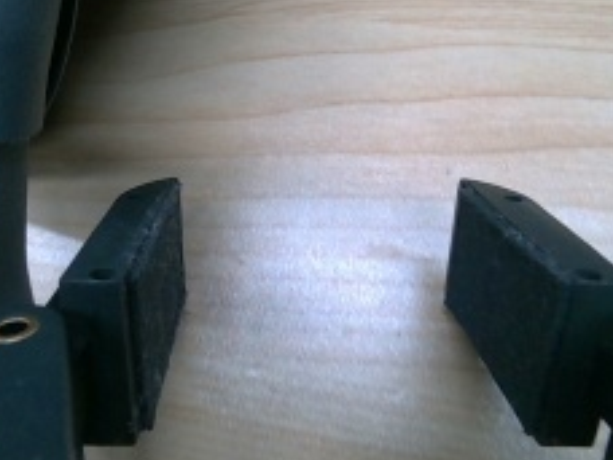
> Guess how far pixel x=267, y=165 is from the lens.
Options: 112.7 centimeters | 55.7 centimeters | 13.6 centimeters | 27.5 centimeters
13.6 centimeters
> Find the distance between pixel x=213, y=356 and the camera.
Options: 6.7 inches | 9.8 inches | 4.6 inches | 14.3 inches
4.6 inches
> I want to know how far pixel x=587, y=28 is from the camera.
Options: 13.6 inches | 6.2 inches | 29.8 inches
6.2 inches
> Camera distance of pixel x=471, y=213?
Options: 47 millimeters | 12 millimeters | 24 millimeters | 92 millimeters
92 millimeters
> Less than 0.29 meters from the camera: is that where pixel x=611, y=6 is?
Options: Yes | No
Yes
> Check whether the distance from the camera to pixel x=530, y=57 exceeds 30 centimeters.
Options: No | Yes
No
